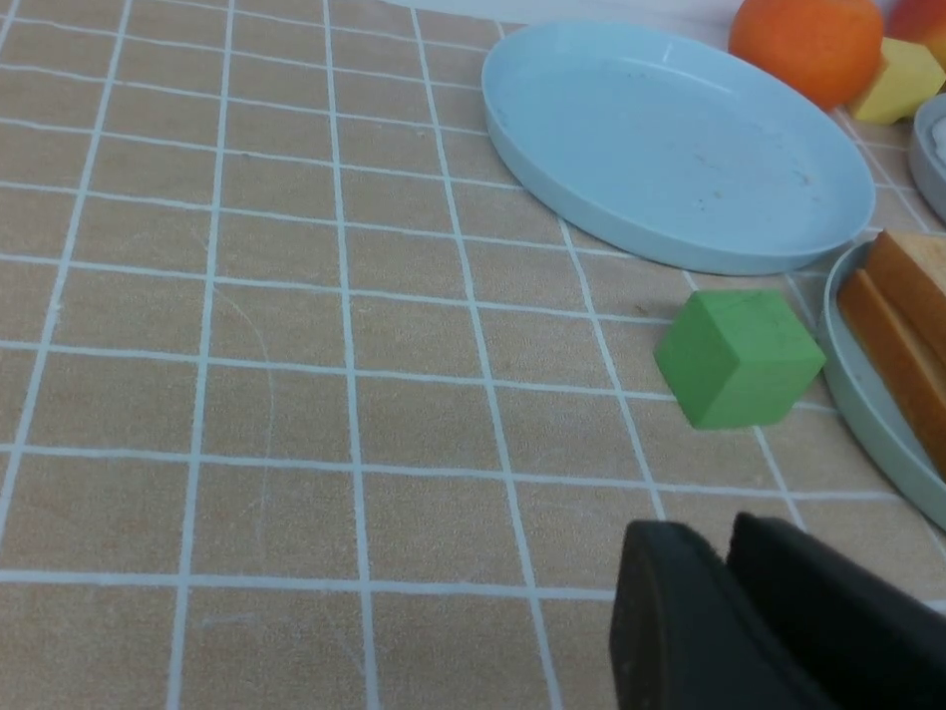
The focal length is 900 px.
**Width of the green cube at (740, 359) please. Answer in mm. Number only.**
46

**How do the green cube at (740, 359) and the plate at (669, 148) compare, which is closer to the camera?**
green cube

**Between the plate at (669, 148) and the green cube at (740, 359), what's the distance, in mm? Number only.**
177

